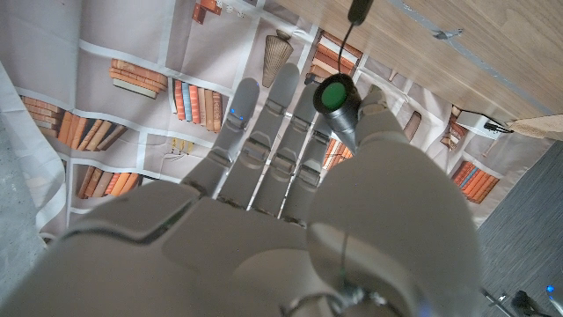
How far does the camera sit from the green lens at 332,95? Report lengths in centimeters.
Approximately 12.3 centimeters
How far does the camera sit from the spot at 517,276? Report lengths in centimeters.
Approximately 141.8 centimeters
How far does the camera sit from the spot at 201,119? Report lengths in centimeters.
Approximately 57.0 centimeters
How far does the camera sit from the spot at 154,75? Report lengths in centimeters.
Approximately 50.4 centimeters
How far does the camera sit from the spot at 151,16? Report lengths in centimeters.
Approximately 45.8 centimeters
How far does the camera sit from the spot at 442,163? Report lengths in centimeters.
Approximately 78.9 centimeters
